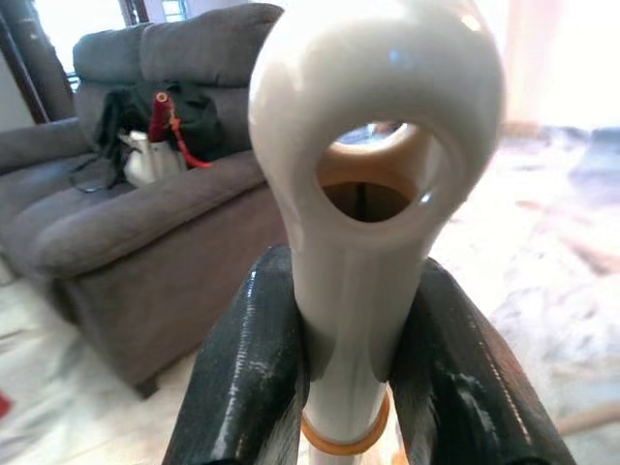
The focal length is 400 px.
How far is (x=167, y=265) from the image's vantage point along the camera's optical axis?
0.899 metres

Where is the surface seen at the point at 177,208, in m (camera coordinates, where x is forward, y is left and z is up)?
(0.890, 0.303, 0.047)

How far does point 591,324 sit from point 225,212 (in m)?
1.040

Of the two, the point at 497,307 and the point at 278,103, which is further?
the point at 497,307

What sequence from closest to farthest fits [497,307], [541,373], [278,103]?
[278,103]
[541,373]
[497,307]

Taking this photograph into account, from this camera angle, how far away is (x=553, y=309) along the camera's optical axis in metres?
1.149

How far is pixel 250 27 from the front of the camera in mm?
1027

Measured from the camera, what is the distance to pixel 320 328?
0.068 m

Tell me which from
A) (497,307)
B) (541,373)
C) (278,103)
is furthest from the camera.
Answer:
(497,307)

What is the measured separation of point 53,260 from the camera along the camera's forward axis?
0.807 meters

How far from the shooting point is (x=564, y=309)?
114.4 centimetres

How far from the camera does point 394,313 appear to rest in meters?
0.064

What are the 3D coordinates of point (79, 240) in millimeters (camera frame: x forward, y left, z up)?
(815, 481, -23)

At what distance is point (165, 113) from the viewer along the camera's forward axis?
92.9cm

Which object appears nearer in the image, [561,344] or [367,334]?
[367,334]

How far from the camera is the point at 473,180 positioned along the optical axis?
66 mm

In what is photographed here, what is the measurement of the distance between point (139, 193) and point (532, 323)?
1.101m

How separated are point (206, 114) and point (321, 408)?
1.064 meters

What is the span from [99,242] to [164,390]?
0.467 m

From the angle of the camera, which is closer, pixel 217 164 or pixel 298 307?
pixel 298 307

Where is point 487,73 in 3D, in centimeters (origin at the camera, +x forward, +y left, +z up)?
(5.7, -2.5, 2.3)

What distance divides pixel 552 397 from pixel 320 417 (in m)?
1.041
